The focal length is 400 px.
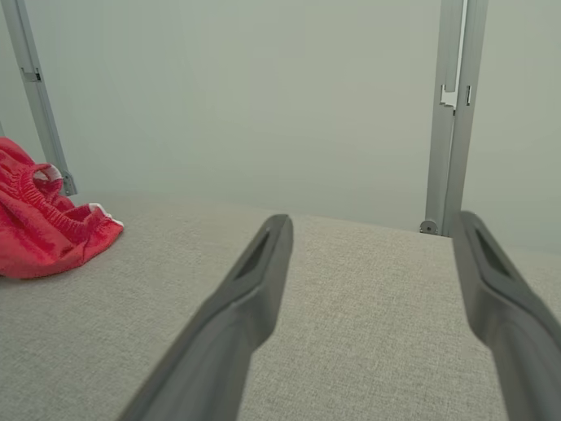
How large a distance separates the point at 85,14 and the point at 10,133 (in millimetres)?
360

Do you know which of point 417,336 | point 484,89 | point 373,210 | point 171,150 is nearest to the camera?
point 417,336

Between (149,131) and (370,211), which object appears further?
(149,131)

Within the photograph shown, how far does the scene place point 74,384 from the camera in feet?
1.02

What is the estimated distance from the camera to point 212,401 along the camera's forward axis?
2.71 inches

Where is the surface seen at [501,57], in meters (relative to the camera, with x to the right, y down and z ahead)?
(0.365, -0.256, 0.606)

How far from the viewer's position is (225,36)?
32.44 inches

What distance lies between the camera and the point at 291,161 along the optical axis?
0.87 metres

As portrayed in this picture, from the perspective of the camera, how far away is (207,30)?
2.747ft

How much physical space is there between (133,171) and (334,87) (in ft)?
1.95

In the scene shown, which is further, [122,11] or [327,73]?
[122,11]

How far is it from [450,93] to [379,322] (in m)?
0.50

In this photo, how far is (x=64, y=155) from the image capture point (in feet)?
3.92

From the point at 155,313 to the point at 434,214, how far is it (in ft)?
1.89

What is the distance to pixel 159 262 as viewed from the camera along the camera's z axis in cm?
44.4

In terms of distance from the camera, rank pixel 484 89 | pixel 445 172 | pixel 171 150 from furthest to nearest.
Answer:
pixel 171 150 → pixel 445 172 → pixel 484 89

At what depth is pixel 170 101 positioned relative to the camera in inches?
37.51

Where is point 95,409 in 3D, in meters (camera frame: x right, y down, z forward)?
(-0.119, 0.130, 0.291)

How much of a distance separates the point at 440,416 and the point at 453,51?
1.949 ft

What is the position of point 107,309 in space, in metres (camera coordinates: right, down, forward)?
(-0.146, 0.085, 0.382)

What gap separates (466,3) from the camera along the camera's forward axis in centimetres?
59.9

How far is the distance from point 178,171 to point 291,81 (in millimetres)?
384
